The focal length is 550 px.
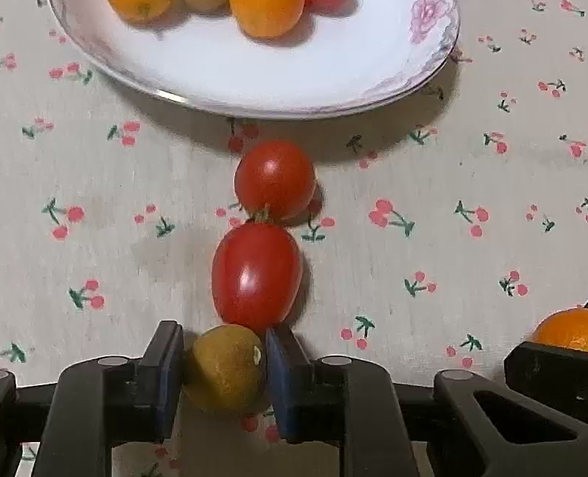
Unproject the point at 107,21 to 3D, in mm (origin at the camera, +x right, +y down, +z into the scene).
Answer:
(-83, -98, 225)

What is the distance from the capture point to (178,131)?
219 mm

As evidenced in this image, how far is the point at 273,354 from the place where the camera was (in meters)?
0.137

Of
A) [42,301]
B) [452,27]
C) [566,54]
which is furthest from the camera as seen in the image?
[566,54]

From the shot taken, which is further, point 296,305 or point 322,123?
point 322,123

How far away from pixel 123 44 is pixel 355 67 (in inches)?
4.10

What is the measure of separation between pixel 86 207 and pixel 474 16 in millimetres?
236

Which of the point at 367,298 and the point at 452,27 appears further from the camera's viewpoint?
the point at 452,27

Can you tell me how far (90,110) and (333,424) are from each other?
169 mm

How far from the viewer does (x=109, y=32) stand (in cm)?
22.0

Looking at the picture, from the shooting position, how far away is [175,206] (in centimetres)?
20.4

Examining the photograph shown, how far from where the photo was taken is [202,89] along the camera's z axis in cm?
22.2

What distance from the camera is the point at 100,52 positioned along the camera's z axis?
0.193 m

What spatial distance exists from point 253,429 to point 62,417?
9.9cm

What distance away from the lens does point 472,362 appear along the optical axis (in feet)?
0.644

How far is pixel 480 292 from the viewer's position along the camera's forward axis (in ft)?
0.688

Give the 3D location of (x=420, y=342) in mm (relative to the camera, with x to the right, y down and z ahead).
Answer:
(46, 38, 196)

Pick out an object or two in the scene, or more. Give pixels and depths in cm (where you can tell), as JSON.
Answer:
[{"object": "oblong cherry tomato", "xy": [256, 275], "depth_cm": 17.1}, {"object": "floral-rimmed white plate", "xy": [385, 79]}, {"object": "small brown-green fruit", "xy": [225, 367], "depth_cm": 14.6}, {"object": "round cherry tomato", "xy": [274, 181], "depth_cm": 19.1}]
